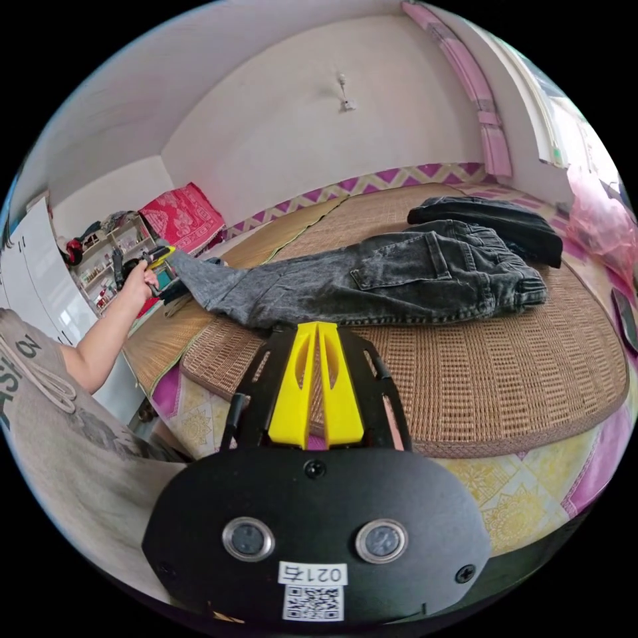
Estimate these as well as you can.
Pixel <298, 267>: less than 1000 mm from camera? Answer yes or no. yes
Using depth, how far is pixel <298, 267> from pixel <172, 369>? A rough figure will do. Tell me briefly. Best guess: 398 mm.
Along the viewing direction, how far away is pixel <231, 199>? A rough figure will do. Answer in a sentence. The camera is 1848 mm from pixel <231, 199>.
Quick one: depth of pixel <172, 369>? A rough figure will do. Tell me briefly. Around 357 mm.
Pixel <423, 315> and pixel <411, 179>: which one is nearer to the camera? Tell me briefly. pixel <423, 315>
Distance from camera: which is greater, pixel <480, 234> or pixel <169, 216>? Tell me briefly. pixel <169, 216>
